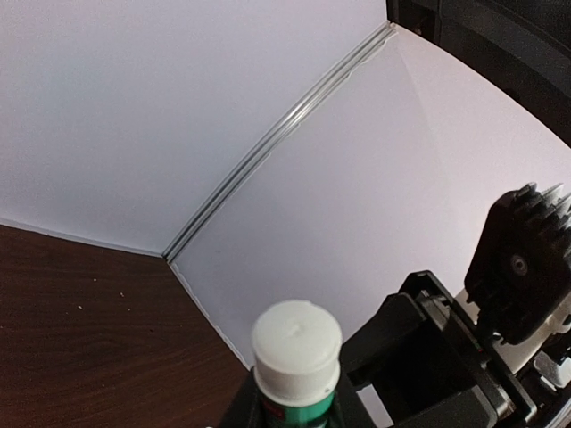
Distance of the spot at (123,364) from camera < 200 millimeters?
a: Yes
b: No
b
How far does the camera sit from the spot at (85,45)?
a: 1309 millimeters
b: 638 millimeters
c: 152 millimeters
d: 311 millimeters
d
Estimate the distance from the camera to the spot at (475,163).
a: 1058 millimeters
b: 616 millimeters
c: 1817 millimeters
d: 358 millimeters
b
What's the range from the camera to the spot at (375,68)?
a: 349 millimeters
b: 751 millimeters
b
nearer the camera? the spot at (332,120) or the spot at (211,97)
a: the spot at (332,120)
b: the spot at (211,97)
b
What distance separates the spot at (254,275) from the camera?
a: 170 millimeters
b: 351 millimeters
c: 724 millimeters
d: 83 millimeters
c
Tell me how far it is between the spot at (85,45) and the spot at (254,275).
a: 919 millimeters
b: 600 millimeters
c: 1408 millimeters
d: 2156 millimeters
b
